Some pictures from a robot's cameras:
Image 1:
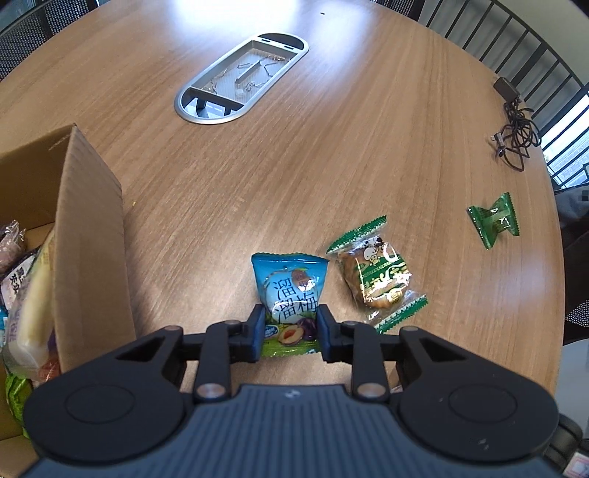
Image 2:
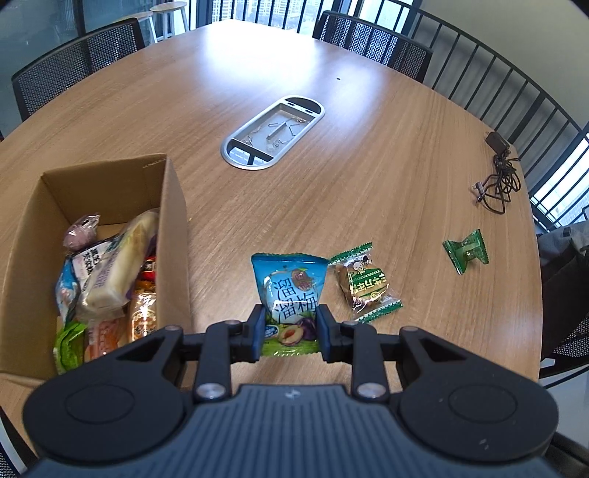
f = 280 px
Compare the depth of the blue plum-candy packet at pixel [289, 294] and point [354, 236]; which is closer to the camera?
Going with the blue plum-candy packet at pixel [289, 294].
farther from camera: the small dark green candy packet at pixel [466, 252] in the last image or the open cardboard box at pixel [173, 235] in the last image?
The small dark green candy packet is farther.
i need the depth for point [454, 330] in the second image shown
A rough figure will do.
It's roughly 0.29 meters from the lens.
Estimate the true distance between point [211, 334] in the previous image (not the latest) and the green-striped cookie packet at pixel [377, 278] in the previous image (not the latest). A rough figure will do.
About 0.14 meters apart.
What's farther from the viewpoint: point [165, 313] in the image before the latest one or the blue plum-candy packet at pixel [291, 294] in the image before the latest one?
Looks like point [165, 313] in the image before the latest one.
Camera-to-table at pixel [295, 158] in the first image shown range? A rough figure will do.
It's about 0.25 meters away.
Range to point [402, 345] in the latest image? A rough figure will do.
Maybe 0.09 meters.
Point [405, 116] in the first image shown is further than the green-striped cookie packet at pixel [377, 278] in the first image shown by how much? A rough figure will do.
0.11 meters behind.
